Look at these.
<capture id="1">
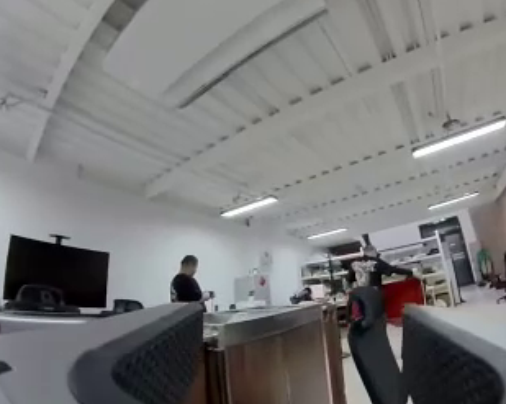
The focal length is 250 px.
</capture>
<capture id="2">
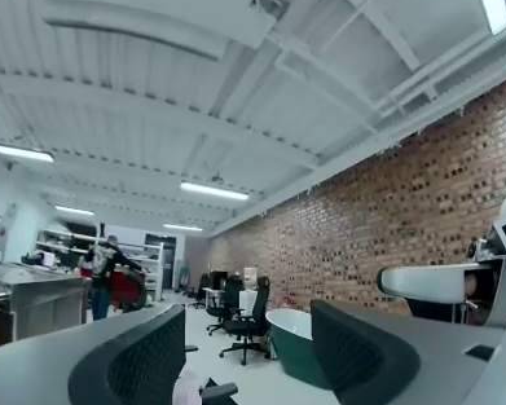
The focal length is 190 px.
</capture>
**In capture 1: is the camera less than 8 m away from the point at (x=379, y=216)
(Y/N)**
Y

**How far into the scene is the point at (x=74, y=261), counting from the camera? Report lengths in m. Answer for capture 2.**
4.14 m

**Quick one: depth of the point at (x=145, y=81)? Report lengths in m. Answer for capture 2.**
1.69 m

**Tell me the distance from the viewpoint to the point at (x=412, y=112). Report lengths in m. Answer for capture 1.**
2.40 m

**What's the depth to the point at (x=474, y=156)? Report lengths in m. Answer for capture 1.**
3.32 m

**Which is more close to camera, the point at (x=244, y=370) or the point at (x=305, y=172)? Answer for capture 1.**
the point at (x=244, y=370)

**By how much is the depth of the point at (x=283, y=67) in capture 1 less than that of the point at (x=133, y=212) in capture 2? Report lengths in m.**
3.64 m

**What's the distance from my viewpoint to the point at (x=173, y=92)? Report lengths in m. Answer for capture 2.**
1.88 m

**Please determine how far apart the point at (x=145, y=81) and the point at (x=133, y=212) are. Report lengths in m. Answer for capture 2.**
4.98 m

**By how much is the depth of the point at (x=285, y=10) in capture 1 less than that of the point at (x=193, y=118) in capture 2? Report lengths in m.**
0.94 m

